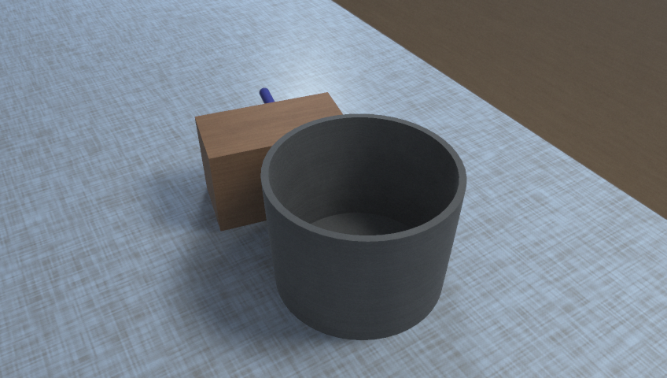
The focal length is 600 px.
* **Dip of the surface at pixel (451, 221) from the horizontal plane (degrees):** 88
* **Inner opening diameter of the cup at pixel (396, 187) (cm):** 9
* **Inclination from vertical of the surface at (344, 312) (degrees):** 2
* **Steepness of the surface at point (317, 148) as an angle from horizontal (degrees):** 88
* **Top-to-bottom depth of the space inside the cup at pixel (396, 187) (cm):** 7
